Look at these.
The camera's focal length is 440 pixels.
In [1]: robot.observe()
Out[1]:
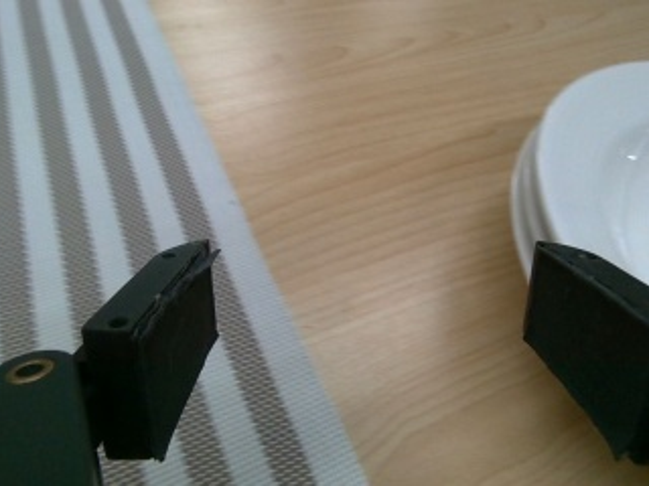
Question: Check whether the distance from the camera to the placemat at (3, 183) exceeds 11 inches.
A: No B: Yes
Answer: A

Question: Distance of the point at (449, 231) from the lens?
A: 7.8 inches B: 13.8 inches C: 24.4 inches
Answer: A

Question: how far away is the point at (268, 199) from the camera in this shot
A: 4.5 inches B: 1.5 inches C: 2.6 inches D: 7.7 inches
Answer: D

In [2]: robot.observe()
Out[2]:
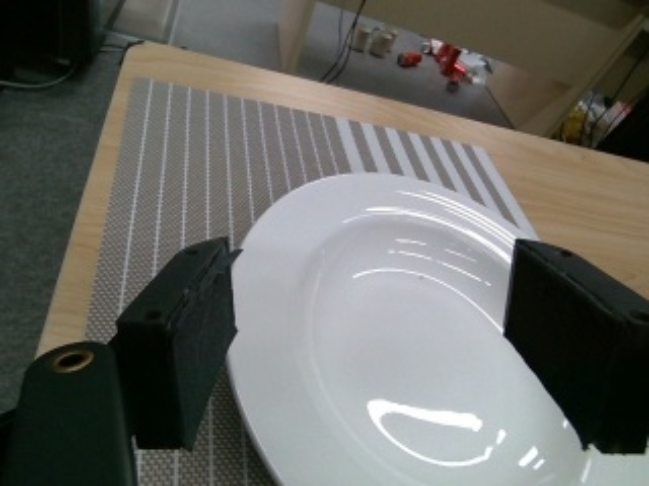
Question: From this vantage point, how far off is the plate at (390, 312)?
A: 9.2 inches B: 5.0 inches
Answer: A

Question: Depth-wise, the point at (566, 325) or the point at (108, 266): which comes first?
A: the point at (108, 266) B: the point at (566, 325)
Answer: B

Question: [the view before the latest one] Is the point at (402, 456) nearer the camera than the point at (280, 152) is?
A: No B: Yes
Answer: B

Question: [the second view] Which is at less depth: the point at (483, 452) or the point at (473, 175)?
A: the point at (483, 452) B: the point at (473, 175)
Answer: A

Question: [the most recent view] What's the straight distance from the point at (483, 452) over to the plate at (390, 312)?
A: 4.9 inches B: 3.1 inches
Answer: B

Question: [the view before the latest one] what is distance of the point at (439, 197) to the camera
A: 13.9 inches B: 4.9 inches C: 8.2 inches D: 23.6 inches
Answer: C

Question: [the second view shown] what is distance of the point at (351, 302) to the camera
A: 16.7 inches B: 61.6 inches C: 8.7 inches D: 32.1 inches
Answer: C

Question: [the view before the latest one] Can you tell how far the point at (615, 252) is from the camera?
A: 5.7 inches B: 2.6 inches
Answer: A

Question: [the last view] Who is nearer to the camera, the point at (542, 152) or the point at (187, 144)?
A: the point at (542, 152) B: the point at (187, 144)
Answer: B

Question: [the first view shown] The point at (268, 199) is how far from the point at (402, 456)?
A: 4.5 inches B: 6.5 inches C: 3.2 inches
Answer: A

